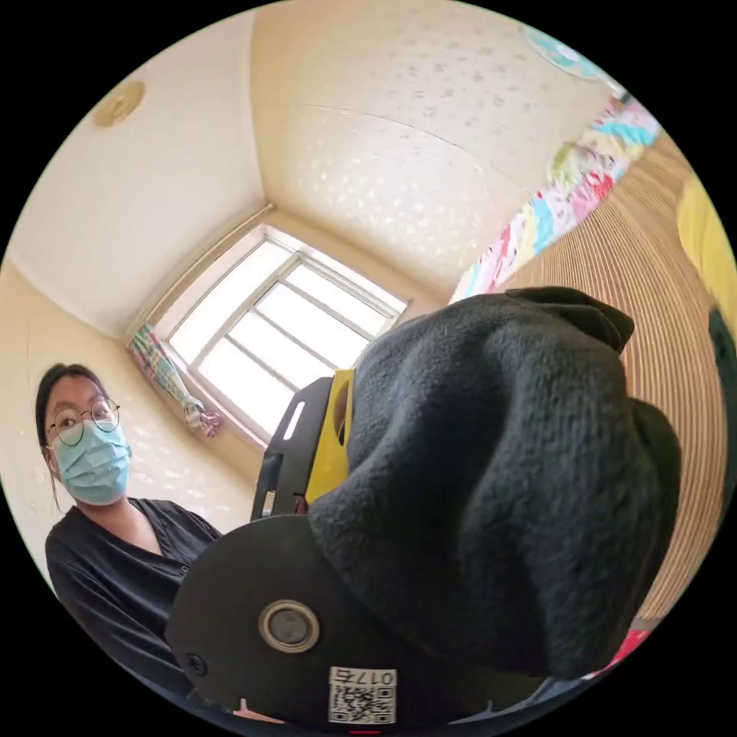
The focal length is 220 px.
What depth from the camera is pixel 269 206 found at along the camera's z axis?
2.085m

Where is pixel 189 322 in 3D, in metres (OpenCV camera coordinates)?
(-2.066, -0.640, 1.949)

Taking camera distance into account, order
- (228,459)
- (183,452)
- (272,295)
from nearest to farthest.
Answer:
(183,452) → (228,459) → (272,295)

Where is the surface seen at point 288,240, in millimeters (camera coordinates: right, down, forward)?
(-944, -1626, 2174)

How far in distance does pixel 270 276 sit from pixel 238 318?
597mm

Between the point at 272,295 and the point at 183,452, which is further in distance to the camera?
the point at 272,295

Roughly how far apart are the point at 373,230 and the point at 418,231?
18.75 inches

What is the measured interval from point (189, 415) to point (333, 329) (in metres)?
1.568

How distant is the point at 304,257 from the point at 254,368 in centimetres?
140.2

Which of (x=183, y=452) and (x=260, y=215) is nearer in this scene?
(x=183, y=452)

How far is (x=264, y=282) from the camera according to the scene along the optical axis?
2.137 m

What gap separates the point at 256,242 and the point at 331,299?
1.372 metres

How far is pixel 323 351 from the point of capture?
2.074m

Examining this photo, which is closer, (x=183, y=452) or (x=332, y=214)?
(x=183, y=452)

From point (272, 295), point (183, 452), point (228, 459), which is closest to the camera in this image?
point (183, 452)

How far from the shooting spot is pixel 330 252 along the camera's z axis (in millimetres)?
2090

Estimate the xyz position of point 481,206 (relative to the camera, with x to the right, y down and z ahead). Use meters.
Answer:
(0.789, -1.175, 1.089)

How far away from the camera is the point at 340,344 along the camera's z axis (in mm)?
2119

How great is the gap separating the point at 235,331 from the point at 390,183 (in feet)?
6.643

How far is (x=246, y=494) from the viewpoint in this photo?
4.392 feet

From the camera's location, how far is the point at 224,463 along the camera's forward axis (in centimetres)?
151.5

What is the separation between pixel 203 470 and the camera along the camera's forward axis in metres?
1.186

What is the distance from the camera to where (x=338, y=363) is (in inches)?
80.62
